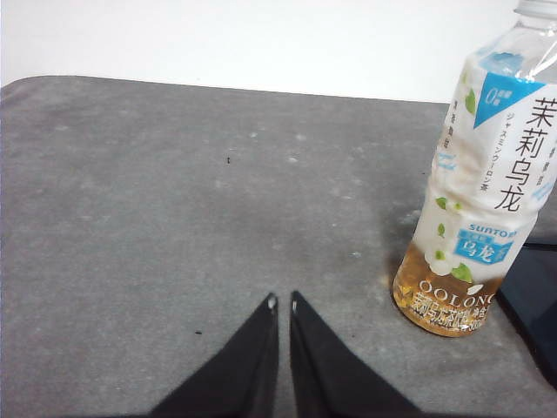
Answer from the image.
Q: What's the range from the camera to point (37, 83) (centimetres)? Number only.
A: 61.5
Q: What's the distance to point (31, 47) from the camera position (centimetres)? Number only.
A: 63.2
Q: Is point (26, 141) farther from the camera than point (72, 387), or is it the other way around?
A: point (26, 141)
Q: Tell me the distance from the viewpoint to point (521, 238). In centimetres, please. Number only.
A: 20.8
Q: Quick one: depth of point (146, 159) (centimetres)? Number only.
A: 43.9
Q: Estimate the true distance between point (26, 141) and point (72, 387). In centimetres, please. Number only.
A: 34.0
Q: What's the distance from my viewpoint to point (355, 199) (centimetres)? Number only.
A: 41.0
